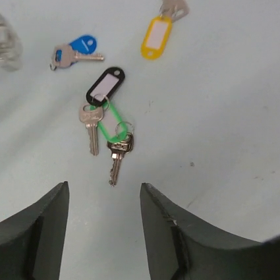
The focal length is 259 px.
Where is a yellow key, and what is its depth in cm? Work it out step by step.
Pixel: (157, 33)
Endpoints: (145, 34), (167, 41)
Span in the image = √((167 − 145)² + (41 − 34)²) = 23 px
True span ≈ 2.3 cm
Depth = focal length × true span / span in the image = 259 × 2.3 / 23 = 25.9 cm
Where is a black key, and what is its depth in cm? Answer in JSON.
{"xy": [105, 84], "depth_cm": 25.3}
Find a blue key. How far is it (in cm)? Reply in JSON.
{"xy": [77, 52], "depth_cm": 26.3}
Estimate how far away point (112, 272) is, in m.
0.230
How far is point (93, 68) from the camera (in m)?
0.262
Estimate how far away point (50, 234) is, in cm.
10.1
